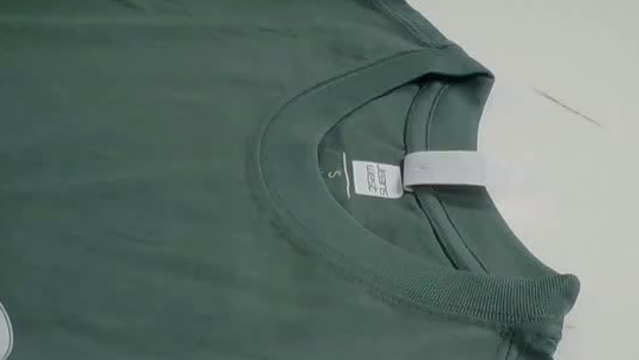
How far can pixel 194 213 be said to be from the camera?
38.2 centimetres

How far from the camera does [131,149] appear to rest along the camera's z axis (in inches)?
16.23

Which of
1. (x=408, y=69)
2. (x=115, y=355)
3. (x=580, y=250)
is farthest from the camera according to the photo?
(x=408, y=69)

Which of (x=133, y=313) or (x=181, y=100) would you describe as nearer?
(x=133, y=313)

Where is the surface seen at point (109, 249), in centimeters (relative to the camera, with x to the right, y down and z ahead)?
(-7.1, 2.3, 36.0)

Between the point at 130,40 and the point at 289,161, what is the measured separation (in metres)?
0.11

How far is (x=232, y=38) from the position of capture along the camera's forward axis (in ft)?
1.61

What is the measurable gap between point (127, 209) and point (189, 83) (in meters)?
0.09

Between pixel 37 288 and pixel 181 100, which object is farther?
pixel 181 100

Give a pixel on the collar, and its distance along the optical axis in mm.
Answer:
(395, 274), 367 mm

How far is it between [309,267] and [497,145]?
130mm

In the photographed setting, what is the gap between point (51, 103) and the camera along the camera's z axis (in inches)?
17.05

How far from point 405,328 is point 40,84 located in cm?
19.5

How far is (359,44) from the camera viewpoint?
0.50 metres

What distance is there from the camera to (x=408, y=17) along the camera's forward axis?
529mm

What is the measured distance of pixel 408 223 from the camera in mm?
395

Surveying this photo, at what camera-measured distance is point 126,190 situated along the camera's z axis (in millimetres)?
391

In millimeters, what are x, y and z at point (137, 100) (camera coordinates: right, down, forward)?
(-75, -33, 442)
